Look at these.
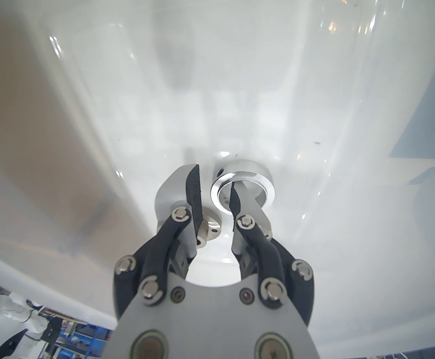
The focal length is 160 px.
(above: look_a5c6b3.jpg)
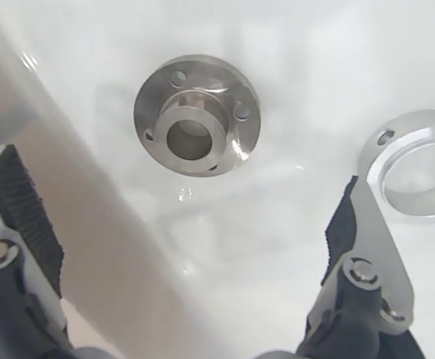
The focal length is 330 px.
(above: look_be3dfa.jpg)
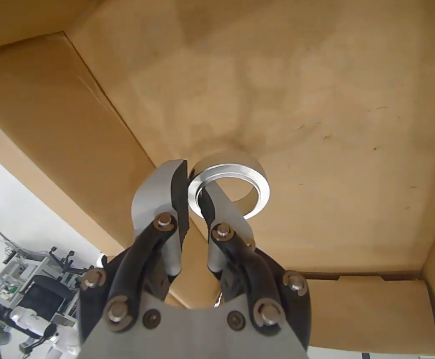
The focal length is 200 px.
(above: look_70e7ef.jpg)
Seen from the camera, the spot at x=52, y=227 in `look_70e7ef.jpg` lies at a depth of 2034 mm.
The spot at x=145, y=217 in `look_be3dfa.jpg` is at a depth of 187 mm.
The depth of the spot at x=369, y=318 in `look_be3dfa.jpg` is 76 mm.
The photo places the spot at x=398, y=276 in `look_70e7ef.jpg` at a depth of 194 mm.
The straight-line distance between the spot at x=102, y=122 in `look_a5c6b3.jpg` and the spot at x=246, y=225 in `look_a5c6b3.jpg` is 122 mm.
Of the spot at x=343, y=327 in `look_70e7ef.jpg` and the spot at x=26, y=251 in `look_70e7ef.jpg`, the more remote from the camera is the spot at x=26, y=251 in `look_70e7ef.jpg`.
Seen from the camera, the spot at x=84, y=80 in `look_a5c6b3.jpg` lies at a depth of 97 mm.
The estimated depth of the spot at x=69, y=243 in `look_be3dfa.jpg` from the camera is 147 mm.
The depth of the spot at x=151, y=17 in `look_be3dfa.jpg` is 128 mm.
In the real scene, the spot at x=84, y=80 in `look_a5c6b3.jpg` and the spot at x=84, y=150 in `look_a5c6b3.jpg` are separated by 52 mm, point to point.
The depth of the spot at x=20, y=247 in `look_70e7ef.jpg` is 2816 mm.
